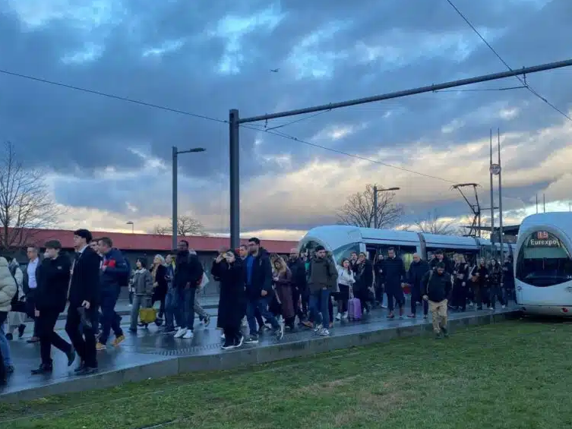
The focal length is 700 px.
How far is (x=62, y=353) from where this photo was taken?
465 inches

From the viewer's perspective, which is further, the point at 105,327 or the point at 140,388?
the point at 105,327

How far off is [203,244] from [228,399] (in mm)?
48069

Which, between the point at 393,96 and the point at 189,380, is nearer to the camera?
the point at 189,380

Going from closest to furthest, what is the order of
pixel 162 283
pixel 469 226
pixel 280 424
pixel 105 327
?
pixel 280 424 < pixel 105 327 < pixel 162 283 < pixel 469 226

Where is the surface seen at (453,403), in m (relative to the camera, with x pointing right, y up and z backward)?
(1.80, -2.04, -7.43)

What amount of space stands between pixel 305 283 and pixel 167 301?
3.04 meters

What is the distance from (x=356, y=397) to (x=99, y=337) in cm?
595

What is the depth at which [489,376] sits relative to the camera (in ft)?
30.4

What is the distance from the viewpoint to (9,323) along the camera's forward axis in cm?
1333

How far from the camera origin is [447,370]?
9.89 m

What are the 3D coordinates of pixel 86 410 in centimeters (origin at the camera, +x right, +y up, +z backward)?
(-219, -216, -771)

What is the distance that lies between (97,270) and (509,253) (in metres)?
28.0

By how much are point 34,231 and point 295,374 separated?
119 feet

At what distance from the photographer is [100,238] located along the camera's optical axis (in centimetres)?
1136

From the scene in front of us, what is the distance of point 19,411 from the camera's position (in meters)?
7.85

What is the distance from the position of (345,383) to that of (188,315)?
17.9 ft

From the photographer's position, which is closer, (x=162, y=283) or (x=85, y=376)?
(x=85, y=376)

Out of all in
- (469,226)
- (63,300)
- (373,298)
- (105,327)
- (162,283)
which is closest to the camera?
(63,300)

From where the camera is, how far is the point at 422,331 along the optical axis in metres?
16.5

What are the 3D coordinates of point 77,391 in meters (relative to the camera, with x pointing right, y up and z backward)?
(-2.70, -2.29, -9.08)

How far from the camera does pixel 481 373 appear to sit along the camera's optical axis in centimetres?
949

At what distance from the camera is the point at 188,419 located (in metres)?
6.97
